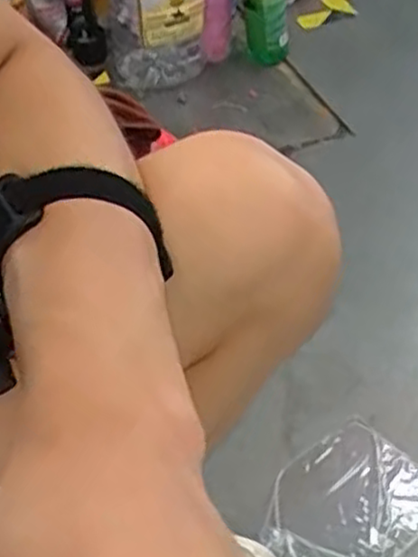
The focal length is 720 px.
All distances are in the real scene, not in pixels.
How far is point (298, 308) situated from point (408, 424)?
1.702ft

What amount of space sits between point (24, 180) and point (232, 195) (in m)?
0.098

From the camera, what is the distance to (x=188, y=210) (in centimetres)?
34.7

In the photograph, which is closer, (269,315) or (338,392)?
(269,315)

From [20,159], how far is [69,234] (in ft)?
0.168

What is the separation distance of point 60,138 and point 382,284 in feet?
2.359

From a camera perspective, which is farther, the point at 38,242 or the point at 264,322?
the point at 264,322

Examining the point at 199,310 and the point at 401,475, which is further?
the point at 401,475

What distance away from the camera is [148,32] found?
3.936 ft

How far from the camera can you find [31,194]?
0.288 m

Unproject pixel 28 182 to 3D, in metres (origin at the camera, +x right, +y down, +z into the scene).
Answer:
(-0.073, -0.038, 0.293)

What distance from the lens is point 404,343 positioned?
902 mm

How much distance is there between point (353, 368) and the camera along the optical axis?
2.869 feet

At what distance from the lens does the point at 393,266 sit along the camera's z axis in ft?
3.252

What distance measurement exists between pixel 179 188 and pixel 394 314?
63.9 cm

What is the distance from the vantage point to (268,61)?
4.328 feet

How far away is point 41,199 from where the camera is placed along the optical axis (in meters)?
0.287

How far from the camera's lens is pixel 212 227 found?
1.130 feet

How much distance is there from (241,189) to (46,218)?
0.102 metres

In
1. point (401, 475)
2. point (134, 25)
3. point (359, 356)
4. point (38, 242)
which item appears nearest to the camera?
point (38, 242)

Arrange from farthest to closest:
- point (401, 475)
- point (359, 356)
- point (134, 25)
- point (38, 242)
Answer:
point (134, 25) → point (359, 356) → point (401, 475) → point (38, 242)

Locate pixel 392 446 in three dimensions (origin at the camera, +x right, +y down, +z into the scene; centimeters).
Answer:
(20.8, 19.0, 80.5)

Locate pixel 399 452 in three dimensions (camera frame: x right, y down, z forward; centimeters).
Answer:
(21.4, 19.6, 80.0)
